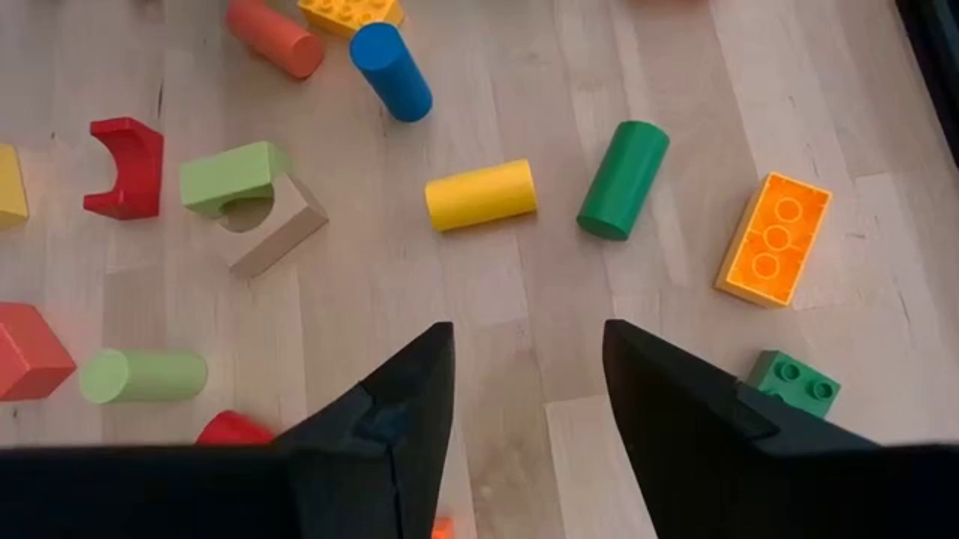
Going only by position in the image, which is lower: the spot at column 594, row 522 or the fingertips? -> In the image, the spot at column 594, row 522 appears lower than the fingertips.
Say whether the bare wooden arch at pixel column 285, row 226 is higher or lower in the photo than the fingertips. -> The bare wooden arch at pixel column 285, row 226 is higher in the photo.
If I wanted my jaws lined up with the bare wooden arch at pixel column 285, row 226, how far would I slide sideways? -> My estimate is 12.6 cm left.
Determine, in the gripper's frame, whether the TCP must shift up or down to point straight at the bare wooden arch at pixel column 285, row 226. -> Shift down.
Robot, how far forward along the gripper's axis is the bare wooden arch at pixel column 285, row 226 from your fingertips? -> About 18.5 cm.
